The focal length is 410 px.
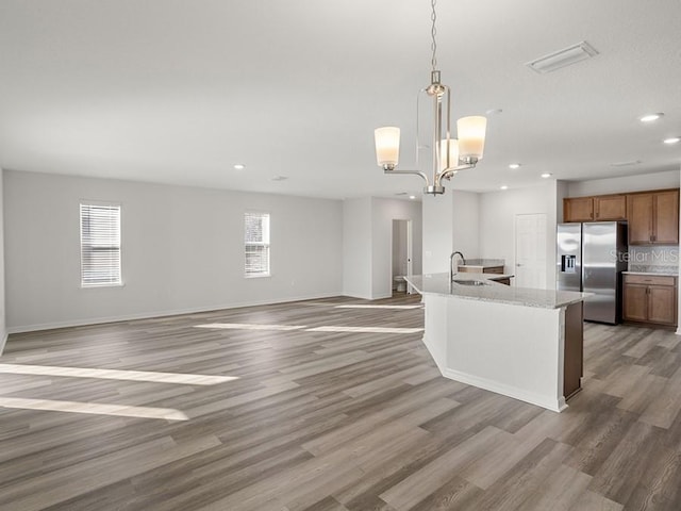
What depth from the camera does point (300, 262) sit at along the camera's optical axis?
31.8ft

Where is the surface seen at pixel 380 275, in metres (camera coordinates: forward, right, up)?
(9.89, 0.97, -0.48)

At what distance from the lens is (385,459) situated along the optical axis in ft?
8.46

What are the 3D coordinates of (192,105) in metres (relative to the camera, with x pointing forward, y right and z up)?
(3.37, -1.23, 1.24)

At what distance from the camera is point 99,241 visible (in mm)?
7039

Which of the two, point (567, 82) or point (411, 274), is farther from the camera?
point (411, 274)

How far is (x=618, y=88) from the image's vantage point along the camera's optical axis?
9.96 feet

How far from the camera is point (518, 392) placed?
11.7ft

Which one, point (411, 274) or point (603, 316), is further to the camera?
point (411, 274)

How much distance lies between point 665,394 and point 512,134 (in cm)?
282

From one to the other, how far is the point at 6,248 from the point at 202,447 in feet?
18.0

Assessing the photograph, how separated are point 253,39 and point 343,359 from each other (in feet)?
11.5

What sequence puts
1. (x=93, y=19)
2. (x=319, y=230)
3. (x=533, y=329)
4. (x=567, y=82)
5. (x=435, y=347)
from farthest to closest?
(x=319, y=230), (x=435, y=347), (x=533, y=329), (x=567, y=82), (x=93, y=19)

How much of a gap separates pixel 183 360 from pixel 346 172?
11.8 ft

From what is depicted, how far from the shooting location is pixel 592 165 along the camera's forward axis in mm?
6047

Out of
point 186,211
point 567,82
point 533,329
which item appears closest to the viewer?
point 567,82

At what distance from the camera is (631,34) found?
2.23 metres

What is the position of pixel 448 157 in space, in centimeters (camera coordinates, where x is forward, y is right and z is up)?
(265, 70, 64)

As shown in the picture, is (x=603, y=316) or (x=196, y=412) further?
(x=603, y=316)

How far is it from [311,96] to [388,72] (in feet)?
2.27

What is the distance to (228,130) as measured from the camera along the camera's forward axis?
4105 mm

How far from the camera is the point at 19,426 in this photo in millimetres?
3080

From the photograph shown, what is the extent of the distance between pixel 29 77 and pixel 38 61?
329 millimetres
